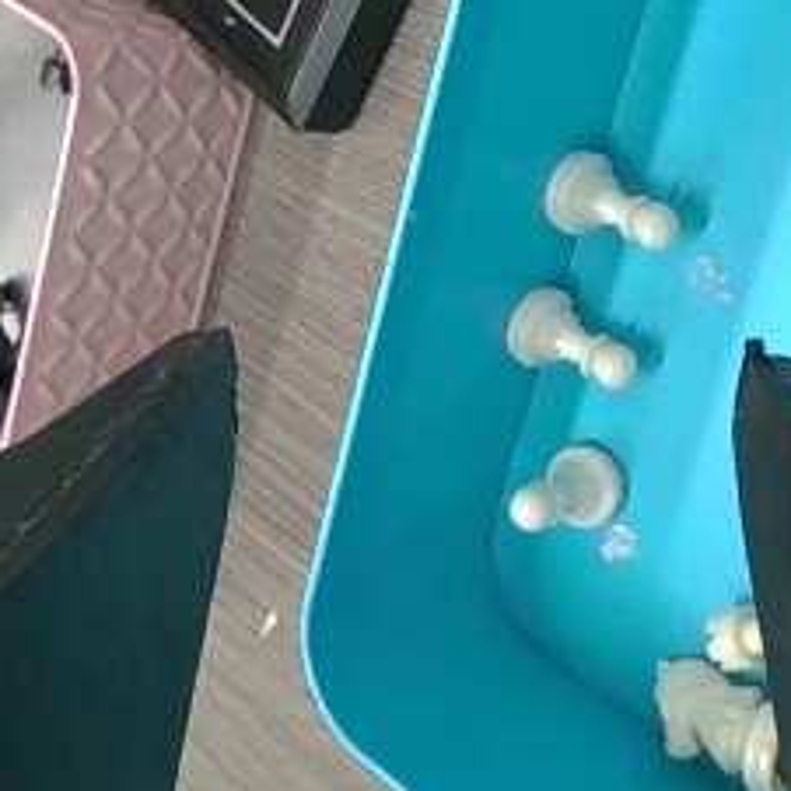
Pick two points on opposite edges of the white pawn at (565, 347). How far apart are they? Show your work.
Physical span ≈ 2.3 cm
Edges: (519, 309), (613, 387)
Span in pixels = √((613 − 519)² + (387 − 309)²) = 122 px
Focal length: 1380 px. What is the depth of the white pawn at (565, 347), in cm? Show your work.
Distance = focal length × physical span / span in pixels = 1380 × 2.3 / 122 = 26.0 cm
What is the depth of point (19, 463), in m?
0.10
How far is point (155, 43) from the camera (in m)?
0.30
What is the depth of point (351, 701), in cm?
23.7
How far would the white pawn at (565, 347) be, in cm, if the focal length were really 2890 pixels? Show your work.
Distance = focal length × physical span / span in pixels = 2890 × 2.3 / 122 = 54.5 cm
